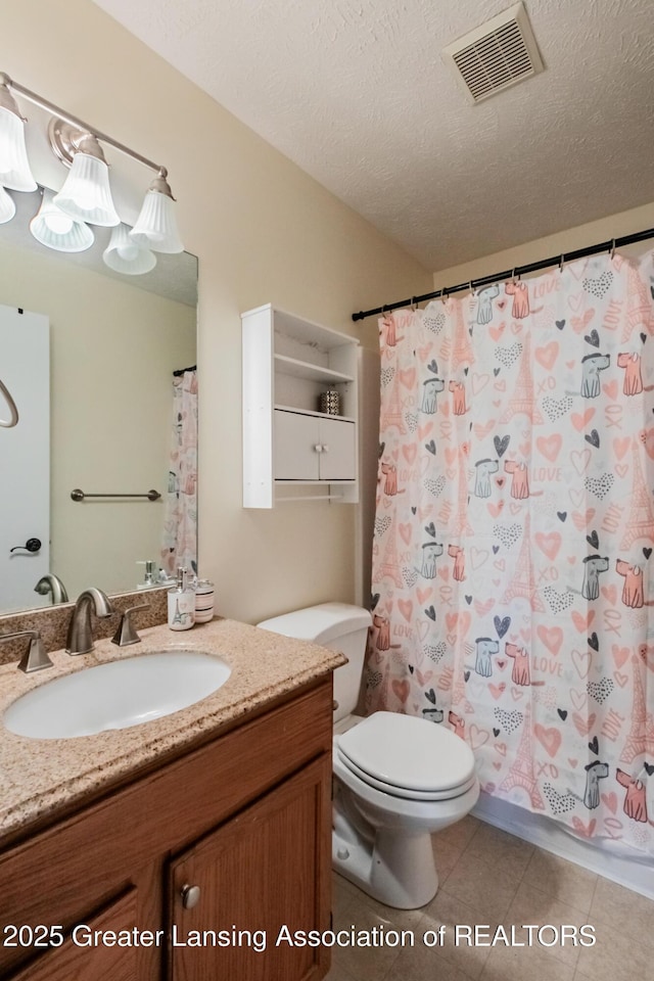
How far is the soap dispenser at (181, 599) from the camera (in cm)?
120.7
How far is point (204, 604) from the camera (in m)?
1.271
